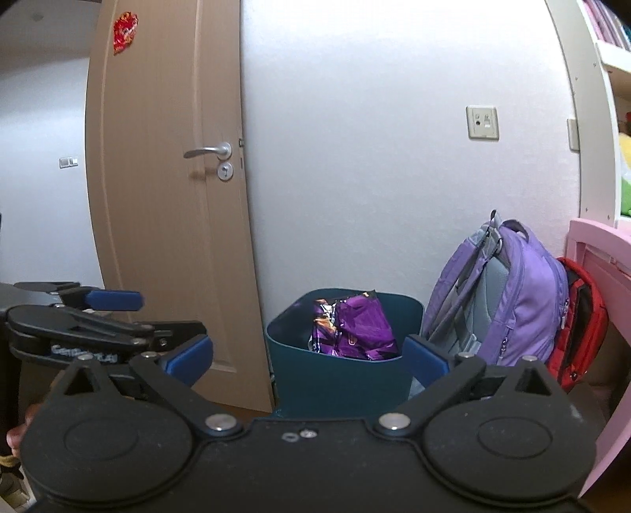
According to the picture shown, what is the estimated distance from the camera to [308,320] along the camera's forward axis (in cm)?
55.2

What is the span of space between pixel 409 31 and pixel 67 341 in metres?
0.91

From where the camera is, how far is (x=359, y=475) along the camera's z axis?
4.2 cm

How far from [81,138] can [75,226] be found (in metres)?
0.67

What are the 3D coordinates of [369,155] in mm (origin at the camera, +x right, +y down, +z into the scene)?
(156, -305, 745)

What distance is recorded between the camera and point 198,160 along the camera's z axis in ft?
2.73

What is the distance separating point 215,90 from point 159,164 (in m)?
0.31

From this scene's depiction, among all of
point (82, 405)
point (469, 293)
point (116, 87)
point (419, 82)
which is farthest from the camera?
point (116, 87)

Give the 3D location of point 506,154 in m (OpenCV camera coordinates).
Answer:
(0.487, -0.284, 0.577)

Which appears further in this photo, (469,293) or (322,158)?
(322,158)

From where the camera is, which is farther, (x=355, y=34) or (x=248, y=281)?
(x=248, y=281)

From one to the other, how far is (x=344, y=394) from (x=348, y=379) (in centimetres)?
2.9

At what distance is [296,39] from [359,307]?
2.673 feet

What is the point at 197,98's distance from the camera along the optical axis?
2.524 ft

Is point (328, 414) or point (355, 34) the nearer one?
point (328, 414)

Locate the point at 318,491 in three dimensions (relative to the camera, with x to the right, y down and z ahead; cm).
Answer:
(0.1, 3.6, 3.8)

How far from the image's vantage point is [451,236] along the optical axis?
2.328ft

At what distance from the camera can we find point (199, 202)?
2.878 feet

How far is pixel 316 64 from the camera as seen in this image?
715 millimetres

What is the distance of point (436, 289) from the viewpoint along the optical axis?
2.176ft

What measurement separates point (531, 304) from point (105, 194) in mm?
1377

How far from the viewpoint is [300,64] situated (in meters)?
0.73

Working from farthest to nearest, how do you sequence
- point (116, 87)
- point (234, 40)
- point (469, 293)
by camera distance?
point (116, 87) > point (234, 40) > point (469, 293)
